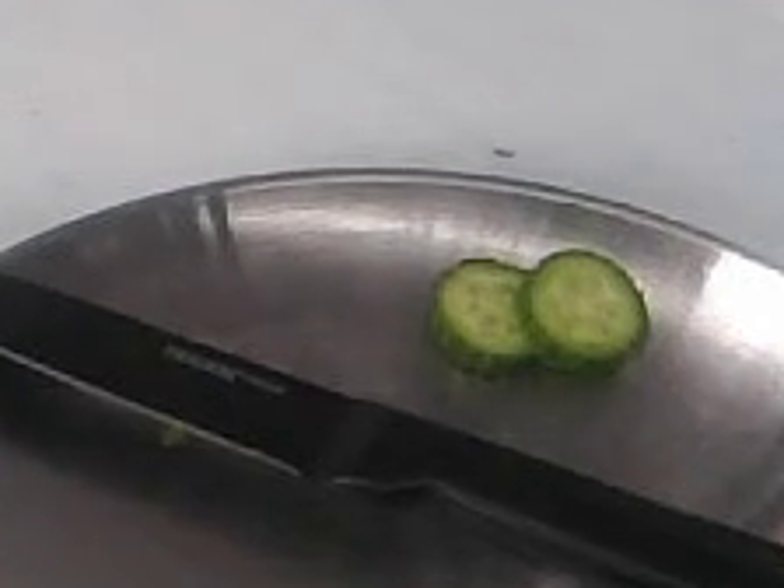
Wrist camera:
Wider than 4 cm? I mean the green vegetable near (484,334). (yes/no)

no

Please report the distance between the lens and the green vegetable near (484,334).

34.9 cm

